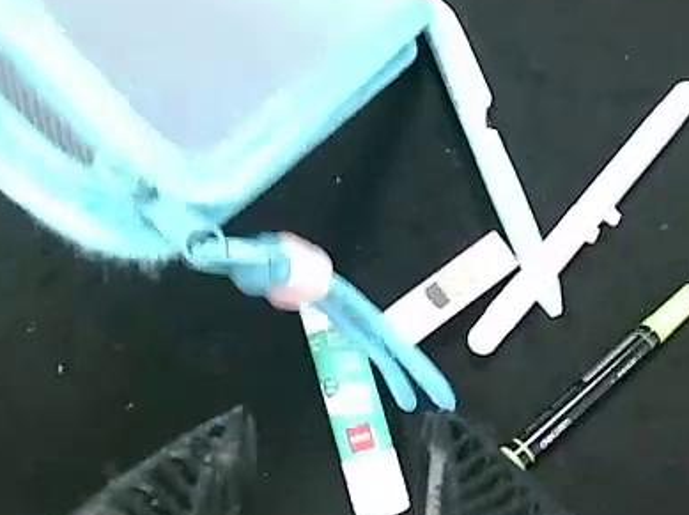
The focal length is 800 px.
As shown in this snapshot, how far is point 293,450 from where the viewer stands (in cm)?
29.1

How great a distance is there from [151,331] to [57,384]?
0.038 meters

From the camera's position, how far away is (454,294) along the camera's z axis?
0.307m

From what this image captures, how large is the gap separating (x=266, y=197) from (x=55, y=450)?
119 millimetres

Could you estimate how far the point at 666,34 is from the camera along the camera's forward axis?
33.8 cm

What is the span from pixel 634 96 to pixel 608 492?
0.157 m

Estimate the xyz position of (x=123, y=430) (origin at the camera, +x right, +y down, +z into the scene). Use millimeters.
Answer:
(-79, 62, 282)

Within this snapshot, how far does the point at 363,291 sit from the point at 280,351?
0.039 metres

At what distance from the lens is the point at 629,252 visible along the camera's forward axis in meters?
0.323

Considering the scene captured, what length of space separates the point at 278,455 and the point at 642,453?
140mm

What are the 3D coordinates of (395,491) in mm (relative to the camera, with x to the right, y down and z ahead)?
(19, 86, 290)

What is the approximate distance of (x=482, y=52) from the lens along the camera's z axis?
325 millimetres

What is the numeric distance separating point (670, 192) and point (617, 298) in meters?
0.049

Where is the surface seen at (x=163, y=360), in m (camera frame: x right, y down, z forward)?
(-0.066, 0.037, 0.289)

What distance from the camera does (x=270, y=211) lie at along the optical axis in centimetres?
30.3

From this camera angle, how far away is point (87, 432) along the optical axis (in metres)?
0.280

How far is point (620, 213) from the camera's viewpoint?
1.063 feet

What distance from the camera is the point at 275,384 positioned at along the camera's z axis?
0.294 meters
